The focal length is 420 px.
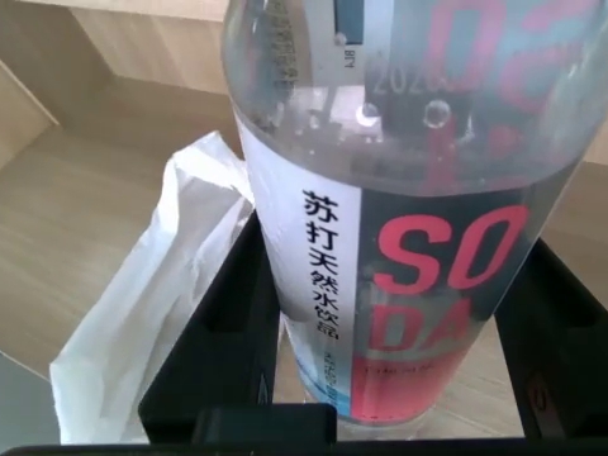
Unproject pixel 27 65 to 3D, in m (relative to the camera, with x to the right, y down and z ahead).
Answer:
(-0.431, -0.255, 0.684)

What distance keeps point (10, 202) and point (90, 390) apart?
0.387m

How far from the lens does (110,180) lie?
637 mm

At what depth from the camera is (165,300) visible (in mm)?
474

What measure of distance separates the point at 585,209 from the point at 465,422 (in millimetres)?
282

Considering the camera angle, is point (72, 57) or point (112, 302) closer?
point (112, 302)

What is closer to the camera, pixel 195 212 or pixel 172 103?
pixel 195 212

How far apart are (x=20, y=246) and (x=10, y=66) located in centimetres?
28.7

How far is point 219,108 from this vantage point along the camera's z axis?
696mm

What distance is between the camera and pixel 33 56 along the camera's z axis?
2.248 ft

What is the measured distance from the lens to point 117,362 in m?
0.440

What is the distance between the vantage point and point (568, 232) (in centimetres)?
43.3

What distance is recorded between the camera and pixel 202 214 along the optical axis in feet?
1.677

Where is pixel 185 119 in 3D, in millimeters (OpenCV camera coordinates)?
(-192, -177, 695)

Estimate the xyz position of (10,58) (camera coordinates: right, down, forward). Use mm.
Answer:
(-440, -255, 662)

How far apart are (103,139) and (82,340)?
15.31 inches

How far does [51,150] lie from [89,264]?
0.919ft

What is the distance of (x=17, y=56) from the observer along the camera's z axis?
0.668m

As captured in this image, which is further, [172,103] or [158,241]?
[172,103]

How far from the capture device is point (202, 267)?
19.39 inches

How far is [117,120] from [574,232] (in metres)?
0.711
